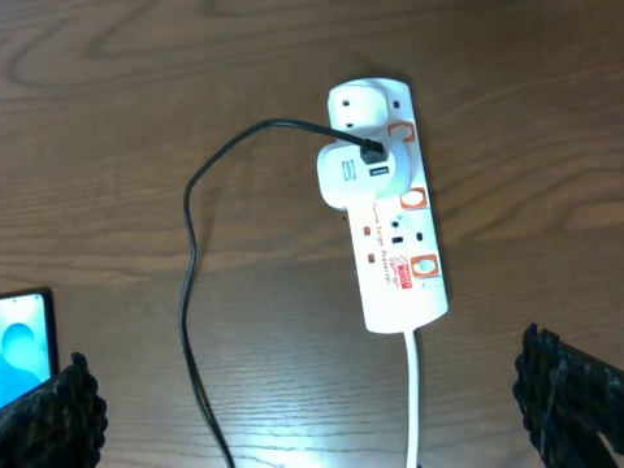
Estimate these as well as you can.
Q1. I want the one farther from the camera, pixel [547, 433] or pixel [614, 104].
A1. pixel [614, 104]

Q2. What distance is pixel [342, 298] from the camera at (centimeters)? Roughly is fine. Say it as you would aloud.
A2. thirty-six centimetres

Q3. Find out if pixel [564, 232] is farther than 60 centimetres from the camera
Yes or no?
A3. no

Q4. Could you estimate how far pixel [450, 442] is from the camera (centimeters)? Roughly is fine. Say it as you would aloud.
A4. thirty-four centimetres

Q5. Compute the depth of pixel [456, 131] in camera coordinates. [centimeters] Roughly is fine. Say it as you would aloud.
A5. thirty-six centimetres

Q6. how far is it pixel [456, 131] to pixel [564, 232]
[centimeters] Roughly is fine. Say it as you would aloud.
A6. twelve centimetres

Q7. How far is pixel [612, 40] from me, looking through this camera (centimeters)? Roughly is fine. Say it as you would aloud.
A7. thirty-four centimetres

